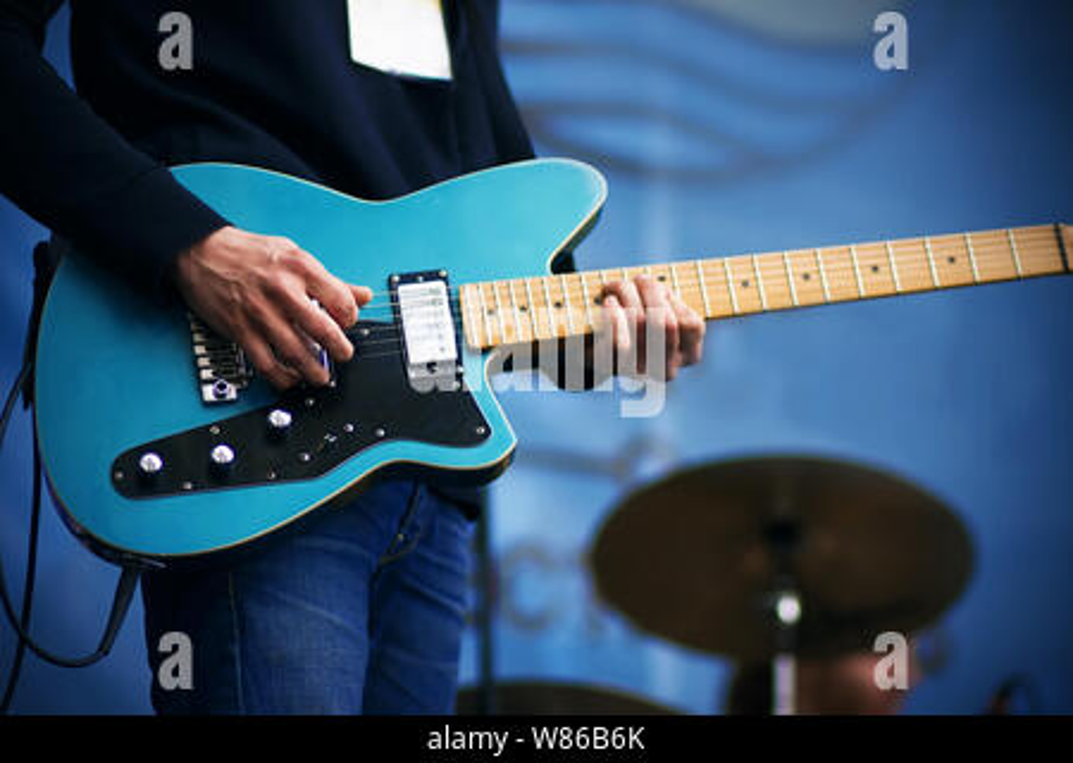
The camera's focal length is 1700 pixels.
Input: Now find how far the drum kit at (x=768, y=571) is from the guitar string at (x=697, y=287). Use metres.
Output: 0.653 m
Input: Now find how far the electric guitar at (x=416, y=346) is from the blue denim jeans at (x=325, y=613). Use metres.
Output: 0.224 m
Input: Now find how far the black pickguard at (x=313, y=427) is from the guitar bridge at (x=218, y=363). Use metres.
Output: 0.087 m
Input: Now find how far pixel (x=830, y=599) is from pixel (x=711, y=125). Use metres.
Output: 0.703 m
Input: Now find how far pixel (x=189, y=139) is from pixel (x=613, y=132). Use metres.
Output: 1.056 m
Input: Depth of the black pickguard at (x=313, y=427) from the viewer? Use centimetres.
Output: 127.5 cm
